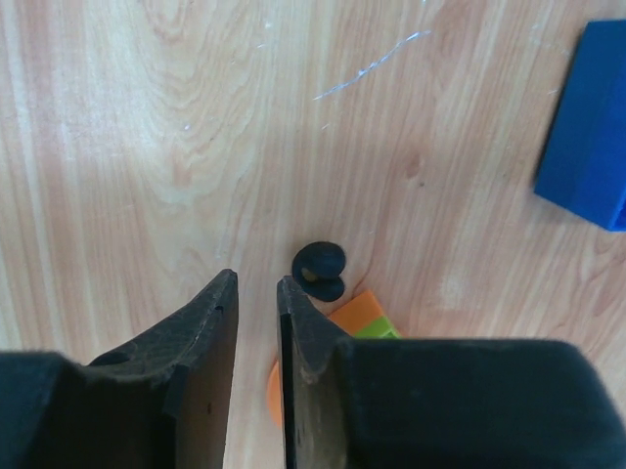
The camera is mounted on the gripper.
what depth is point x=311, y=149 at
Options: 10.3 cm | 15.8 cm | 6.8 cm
15.8 cm
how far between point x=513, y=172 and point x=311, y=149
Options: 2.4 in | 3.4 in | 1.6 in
3.4 in
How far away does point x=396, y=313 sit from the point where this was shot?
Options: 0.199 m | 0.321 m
0.199 m
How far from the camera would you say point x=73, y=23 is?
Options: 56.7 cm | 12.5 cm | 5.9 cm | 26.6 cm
12.5 cm
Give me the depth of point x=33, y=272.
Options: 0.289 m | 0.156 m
0.156 m
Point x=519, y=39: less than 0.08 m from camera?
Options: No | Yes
No
